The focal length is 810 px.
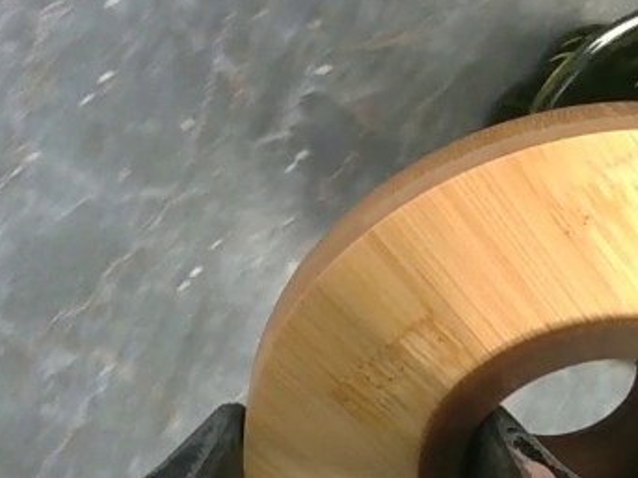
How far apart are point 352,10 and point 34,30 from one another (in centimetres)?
11.2

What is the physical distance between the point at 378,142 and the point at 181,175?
74 millimetres

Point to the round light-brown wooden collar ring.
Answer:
(612,259)

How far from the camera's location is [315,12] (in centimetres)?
29.3

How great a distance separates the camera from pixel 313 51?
11.64 inches

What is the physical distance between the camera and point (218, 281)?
31.5cm

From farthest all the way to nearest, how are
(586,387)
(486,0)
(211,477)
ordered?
1. (586,387)
2. (486,0)
3. (211,477)

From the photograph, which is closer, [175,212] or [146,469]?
[175,212]

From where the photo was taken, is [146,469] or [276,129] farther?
[146,469]

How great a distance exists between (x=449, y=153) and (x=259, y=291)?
20.4cm

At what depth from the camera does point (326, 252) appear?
4.77 inches

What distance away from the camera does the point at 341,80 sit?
0.977 ft

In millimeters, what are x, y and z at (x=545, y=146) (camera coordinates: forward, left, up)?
(107, -30, 12)

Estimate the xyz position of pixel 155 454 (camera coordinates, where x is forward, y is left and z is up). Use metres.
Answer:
(0.331, 0.068, -0.090)

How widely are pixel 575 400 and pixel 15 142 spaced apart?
0.784ft

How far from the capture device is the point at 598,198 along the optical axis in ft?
0.361

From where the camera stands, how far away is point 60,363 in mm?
324

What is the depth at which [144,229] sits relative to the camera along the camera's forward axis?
1.022 ft
